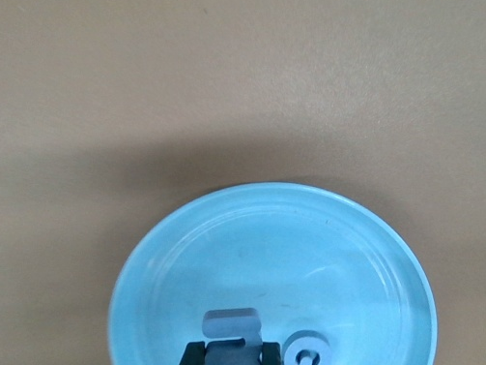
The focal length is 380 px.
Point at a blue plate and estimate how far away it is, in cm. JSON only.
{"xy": [292, 252], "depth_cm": 23.3}
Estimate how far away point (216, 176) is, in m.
0.226
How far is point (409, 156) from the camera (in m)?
0.220
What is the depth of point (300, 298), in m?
0.240
